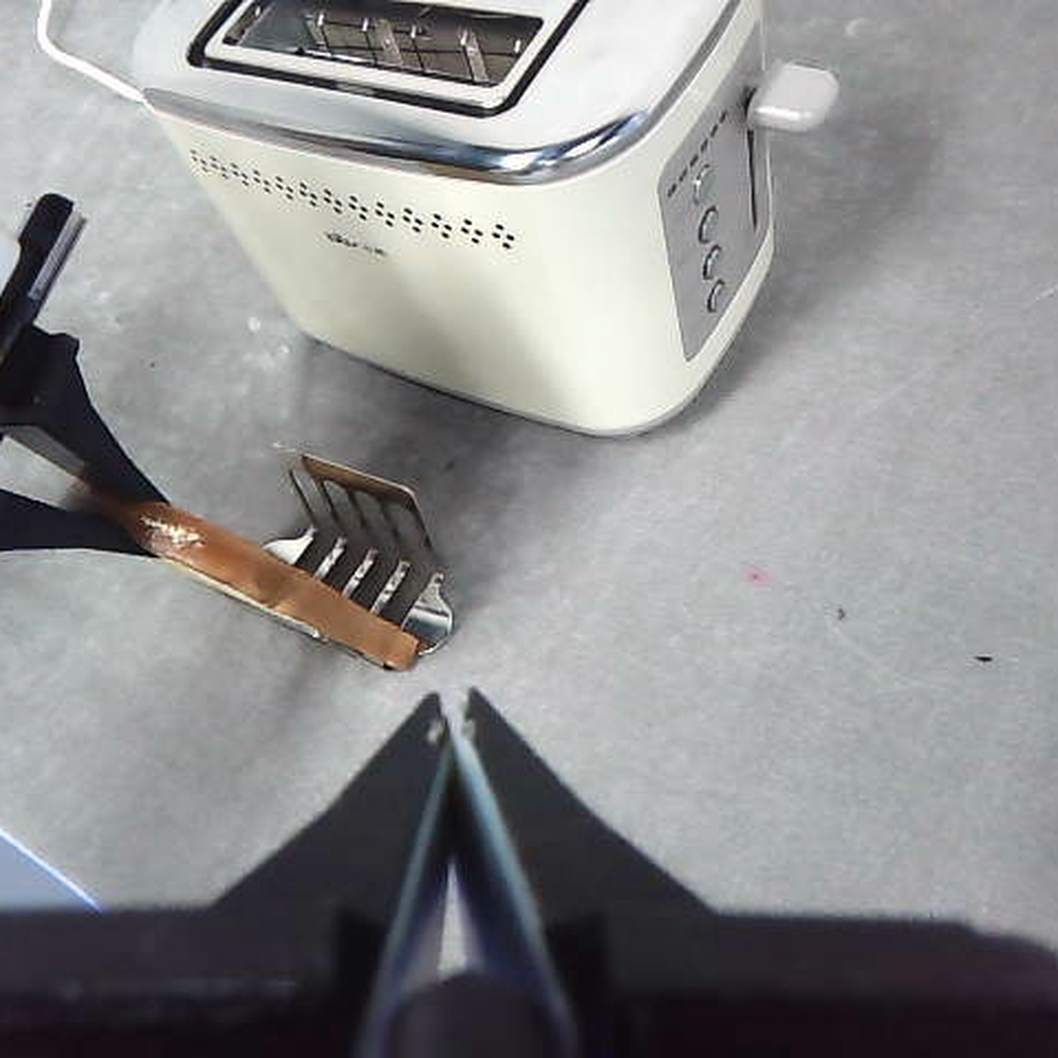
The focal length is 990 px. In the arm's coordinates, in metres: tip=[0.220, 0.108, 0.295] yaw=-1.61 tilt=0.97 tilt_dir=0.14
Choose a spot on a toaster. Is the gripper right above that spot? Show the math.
Toaster: pixel (508, 199)
Spot straight below the gripper: (644, 1034)
Error right in the image ≈ -0.009 m
Error up in the image ≈ 0.235 m
Image right, in the arm's axes = (cos(yaw), sin(yaw)) = (cos(-1.61), sin(-1.61)) = (-0.039, -0.999)
Image up, in the arm's axes = (-sin(yaw), cos(yaw)) = (0.999, -0.039)
Move = error right · image right + error up · image up = -0.009 · (-0.039, -0.999) + 0.235 · (0.999, -0.039) = (0.235, 0.000) m
Goal = tip + move = (0.220, 0.108) + (0.235, 0.000) = (0.455, 0.108) m
Distance to move = √(0.235² + 0.000²) = 0.235 m
Lined up (within 0.02 m)? 0.235 ≥ 0.02, so no
